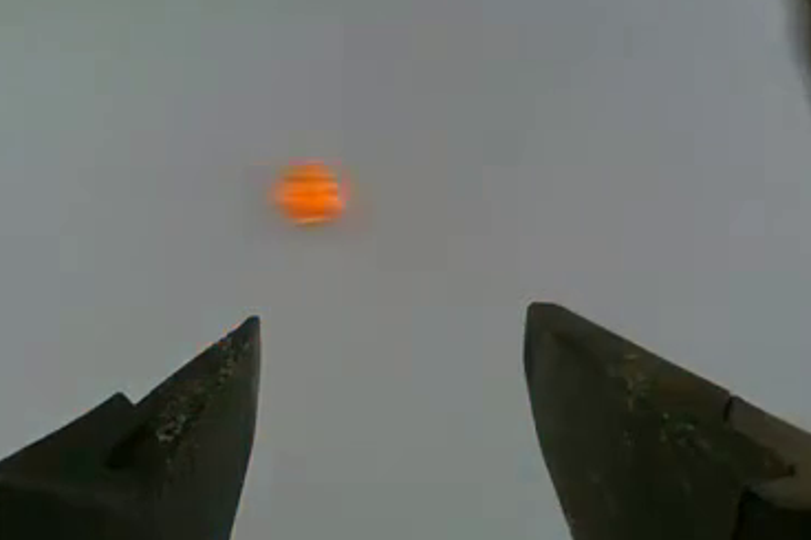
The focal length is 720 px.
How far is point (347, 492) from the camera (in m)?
0.23
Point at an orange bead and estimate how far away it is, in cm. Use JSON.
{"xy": [309, 195], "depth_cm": 27.8}
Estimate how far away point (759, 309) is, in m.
0.28
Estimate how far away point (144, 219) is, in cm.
26.8
